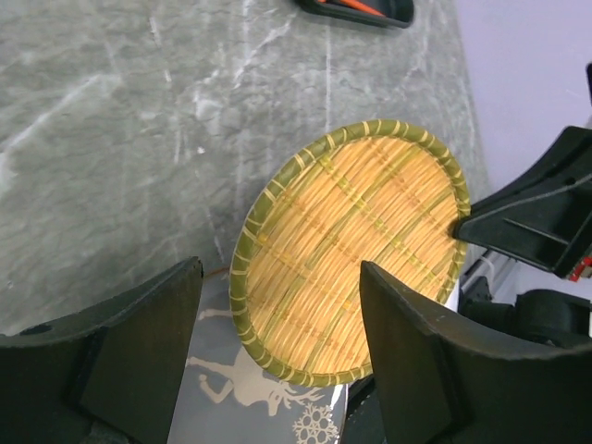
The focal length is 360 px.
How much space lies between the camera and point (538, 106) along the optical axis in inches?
25.22

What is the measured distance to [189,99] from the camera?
26.7 centimetres

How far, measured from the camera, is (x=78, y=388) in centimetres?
6.6

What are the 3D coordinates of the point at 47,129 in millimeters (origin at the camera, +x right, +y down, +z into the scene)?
(-141, -54, 204)

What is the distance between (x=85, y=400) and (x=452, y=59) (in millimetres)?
704

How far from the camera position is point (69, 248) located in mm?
207

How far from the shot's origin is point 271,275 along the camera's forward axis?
20.5cm

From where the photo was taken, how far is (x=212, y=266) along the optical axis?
0.269m

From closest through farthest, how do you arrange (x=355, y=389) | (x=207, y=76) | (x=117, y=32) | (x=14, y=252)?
(x=14, y=252), (x=117, y=32), (x=207, y=76), (x=355, y=389)

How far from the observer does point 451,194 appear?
24.4cm

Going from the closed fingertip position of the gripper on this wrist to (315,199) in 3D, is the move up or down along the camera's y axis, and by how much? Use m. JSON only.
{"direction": "up", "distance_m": 0.032}

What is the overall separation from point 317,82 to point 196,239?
0.689 ft

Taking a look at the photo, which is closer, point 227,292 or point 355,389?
point 227,292

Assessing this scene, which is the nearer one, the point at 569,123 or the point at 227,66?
the point at 227,66

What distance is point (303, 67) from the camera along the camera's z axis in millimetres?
355

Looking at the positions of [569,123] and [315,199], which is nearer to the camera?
[315,199]

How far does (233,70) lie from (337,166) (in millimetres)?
154

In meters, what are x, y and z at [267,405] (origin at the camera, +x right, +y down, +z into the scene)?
(-0.021, 0.142, 0.283)

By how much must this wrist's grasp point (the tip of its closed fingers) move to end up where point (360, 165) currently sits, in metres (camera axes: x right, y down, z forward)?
(0.043, -0.052, 0.058)

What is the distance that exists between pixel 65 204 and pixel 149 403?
0.512 ft

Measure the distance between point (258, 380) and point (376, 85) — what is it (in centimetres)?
35.8

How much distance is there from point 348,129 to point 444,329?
131 mm

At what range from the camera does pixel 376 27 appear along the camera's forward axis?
0.454 meters

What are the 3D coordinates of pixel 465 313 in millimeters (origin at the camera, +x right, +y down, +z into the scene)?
(252, 131, 531)

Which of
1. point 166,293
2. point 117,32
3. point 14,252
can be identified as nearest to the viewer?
point 166,293

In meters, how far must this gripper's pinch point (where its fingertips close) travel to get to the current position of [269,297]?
0.065

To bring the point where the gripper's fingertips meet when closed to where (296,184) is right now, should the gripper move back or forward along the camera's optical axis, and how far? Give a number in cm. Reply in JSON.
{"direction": "forward", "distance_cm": 3.9}
